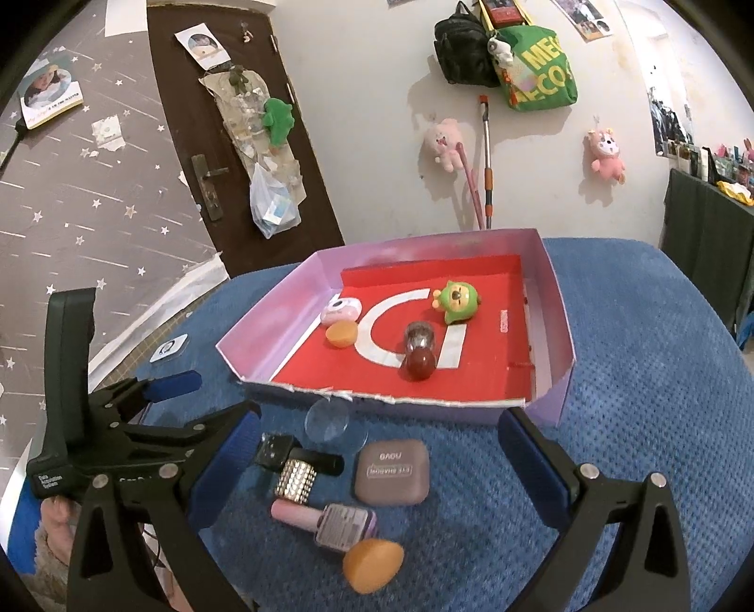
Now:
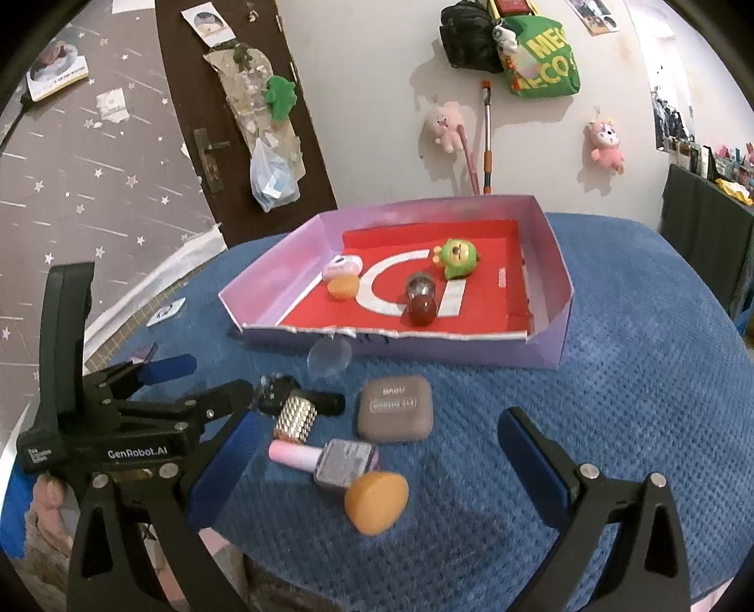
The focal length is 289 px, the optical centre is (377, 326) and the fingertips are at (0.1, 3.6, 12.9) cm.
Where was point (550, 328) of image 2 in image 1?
[549, 393]
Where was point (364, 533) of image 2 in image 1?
[361, 592]
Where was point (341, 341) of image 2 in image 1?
[338, 402]
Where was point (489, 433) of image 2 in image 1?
[484, 496]
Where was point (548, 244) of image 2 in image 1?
[550, 287]
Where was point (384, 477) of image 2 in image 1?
[378, 546]
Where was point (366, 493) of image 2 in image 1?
[362, 561]
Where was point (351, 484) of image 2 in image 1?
[349, 549]
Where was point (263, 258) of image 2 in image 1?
[261, 302]
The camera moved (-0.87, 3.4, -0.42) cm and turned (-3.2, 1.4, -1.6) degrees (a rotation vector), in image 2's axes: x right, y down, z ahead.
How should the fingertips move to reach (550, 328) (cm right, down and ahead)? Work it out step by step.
Same point in image 1: (549, 393)
Lens distortion: too large to triangulate
Depth ≈ 15.8 cm
Right of the camera ≈ 10.8 cm
Down from the camera ≈ 0.1 cm
Offset = (right, down, depth) − fingertips = (10.8, 0.1, 15.8) − (0.1, 3.6, 12.9) = (10.7, -3.5, 2.9) cm
Would closing now pinch that exact spot? no
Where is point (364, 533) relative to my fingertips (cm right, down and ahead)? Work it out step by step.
Same point in image 1: (361, 592)
Lens distortion: too large to triangulate
Depth ≈ 12.1 cm
Right of the camera ≈ -0.7 cm
Down from the camera ≈ 10.6 cm
Offset = (right, down, depth) − fingertips = (-0.7, 10.6, 12.1) − (0.1, 3.6, 12.9) = (-0.8, 7.0, -0.8) cm
Would closing now pinch that exact spot? no
